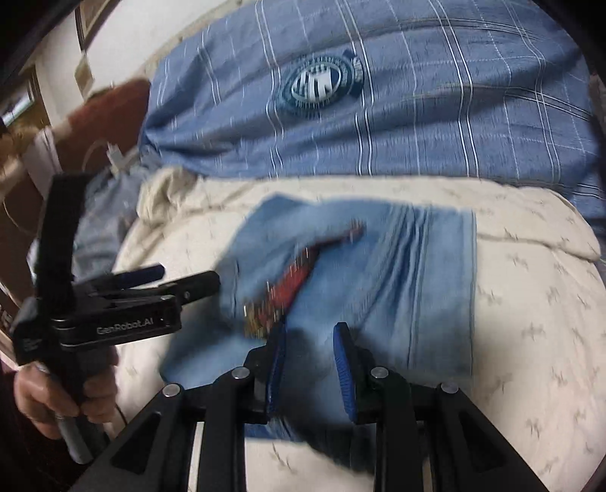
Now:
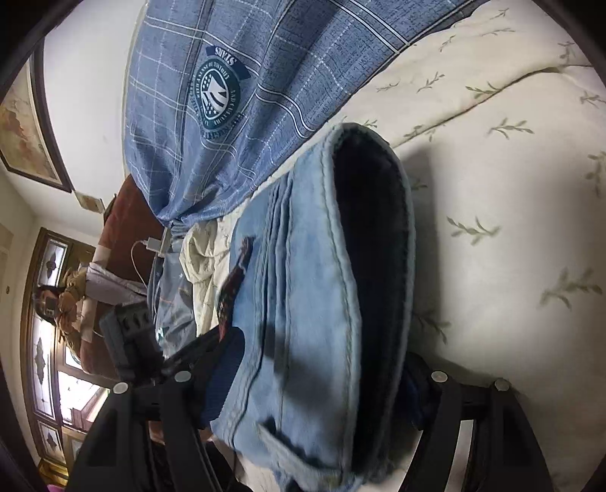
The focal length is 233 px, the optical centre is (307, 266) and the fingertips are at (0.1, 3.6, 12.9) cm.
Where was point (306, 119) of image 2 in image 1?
[374, 164]
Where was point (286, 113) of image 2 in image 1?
[356, 145]
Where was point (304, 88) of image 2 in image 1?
[387, 142]
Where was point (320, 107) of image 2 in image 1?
[391, 164]
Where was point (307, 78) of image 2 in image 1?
[395, 138]
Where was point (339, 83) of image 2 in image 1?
[419, 163]
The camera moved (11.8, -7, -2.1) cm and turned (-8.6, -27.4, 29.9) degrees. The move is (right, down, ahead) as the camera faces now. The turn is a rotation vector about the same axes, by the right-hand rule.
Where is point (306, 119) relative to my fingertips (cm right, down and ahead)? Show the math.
In image 1: (374, 164)
Lens distortion: large, but it mostly cancels out here
Corrected for the turn = (374, 164) rotated by (8.6, 27.4, -29.9) degrees = (432, 25)
Disparity in x = 432 - 306 = 126 px
Pixels from centre = 432 - 307 = 125 px
Depth = (focal length × move right - pixels from centre × move ahead) / disparity = (233 × 11.8 - 125 × (-2.1)) / 126 = (2749.4 - (-262.5)) / 126 = 3011.9 / 126 = 23.9 cm
Right of the camera ≈ -0.1 cm
Down from the camera ≈ -17.6 cm
Offset = (right, down, depth) - fingertips = (-0.1, -17.6, 23.9) - (0.1, 3.6, 12.9) = (-0.2, -21.2, 11.0) cm
If I closed now, would that point be between the fingertips? no
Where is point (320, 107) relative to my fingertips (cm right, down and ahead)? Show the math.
In image 1: (391, 164)
Lens distortion: large, but it mostly cancels out here
Corrected for the turn = (391, 164) rotated by (8.6, 27.4, -29.9) degrees = (457, 2)
Disparity in x = 457 - 320 = 137 px
Pixels from centre = 457 - 307 = 150 px
Depth = (focal length × move right - pixels from centre × move ahead) / disparity = (233 × 11.8 - 150 × (-2.1)) / 137 = (2749.4 - (-315)) / 137 = 3064.4 / 137 = 22.4 cm
Right of the camera ≈ 1.5 cm
Down from the camera ≈ -18.5 cm
Offset = (right, down, depth) - fingertips = (1.5, -18.5, 22.4) - (0.1, 3.6, 12.9) = (1.4, -22.1, 9.5) cm
If I closed now, would that point be between the fingertips? no
